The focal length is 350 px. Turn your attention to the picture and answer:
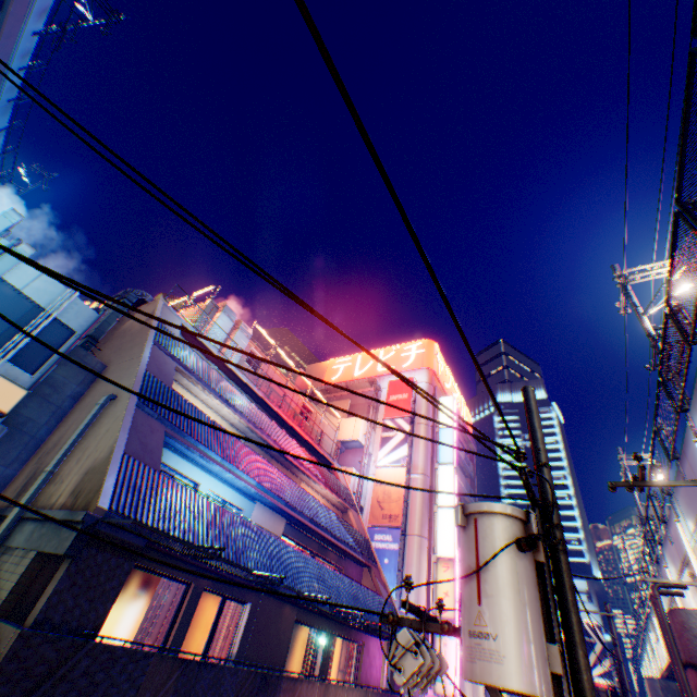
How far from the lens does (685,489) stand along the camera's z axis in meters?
9.62

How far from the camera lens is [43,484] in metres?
8.69

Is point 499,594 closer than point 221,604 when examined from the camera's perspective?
Yes

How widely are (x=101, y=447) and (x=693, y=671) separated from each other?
18126 millimetres

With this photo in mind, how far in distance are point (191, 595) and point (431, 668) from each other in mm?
8557

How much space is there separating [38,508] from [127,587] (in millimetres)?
2974

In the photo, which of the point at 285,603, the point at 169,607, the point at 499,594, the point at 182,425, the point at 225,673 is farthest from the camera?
the point at 285,603

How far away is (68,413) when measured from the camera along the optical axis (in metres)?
11.7

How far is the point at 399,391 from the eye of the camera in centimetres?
3294

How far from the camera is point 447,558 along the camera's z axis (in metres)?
24.2

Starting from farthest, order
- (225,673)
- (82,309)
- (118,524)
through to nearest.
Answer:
(82,309)
(225,673)
(118,524)

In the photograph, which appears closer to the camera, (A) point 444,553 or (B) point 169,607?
(B) point 169,607

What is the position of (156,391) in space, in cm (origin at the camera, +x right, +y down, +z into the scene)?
(-638, 143, 1157)

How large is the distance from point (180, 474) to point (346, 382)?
78.0ft

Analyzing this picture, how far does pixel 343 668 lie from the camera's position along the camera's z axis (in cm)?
1592

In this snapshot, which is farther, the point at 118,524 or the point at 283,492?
the point at 283,492

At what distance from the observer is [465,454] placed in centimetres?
3912

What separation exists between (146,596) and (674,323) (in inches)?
567

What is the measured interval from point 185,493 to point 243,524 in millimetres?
2539

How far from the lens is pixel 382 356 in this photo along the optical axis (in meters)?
38.5

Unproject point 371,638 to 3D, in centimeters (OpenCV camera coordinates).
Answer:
(116, 1434, 1722)

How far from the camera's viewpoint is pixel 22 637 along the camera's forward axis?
591 centimetres

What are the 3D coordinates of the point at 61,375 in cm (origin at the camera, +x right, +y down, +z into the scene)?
(-966, 90, 1173)
